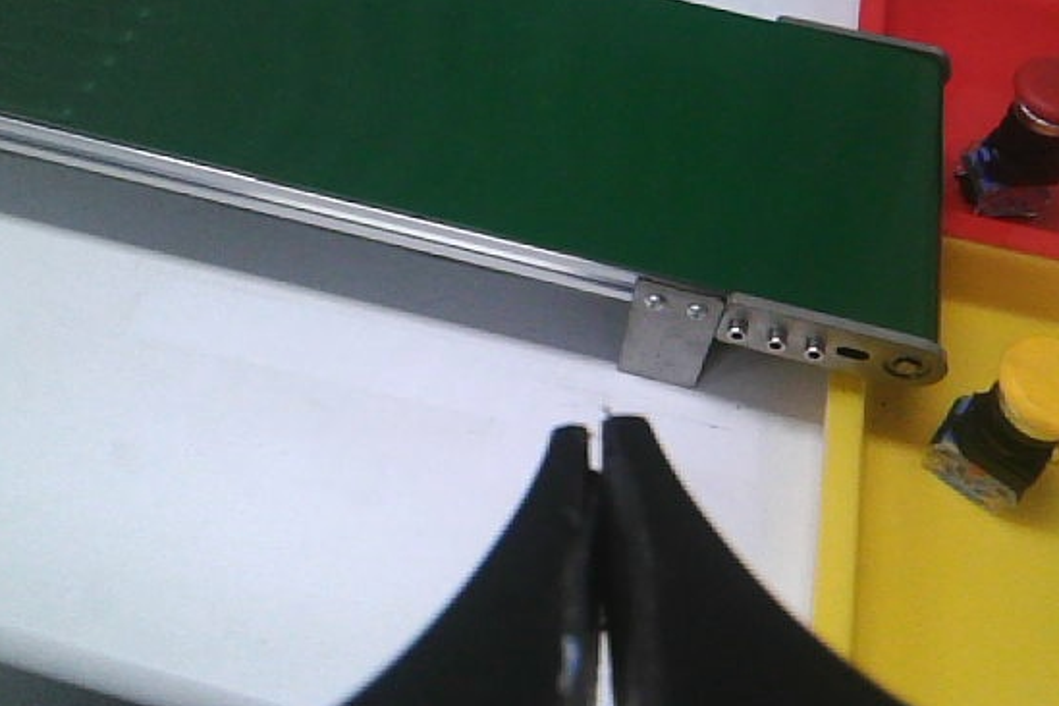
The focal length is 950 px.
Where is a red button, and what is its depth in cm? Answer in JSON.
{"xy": [1058, 89], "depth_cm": 40.0}
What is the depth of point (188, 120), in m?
0.363
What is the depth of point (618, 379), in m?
0.395
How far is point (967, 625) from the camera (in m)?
0.346
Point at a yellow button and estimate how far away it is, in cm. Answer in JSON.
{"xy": [1054, 388], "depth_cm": 31.8}
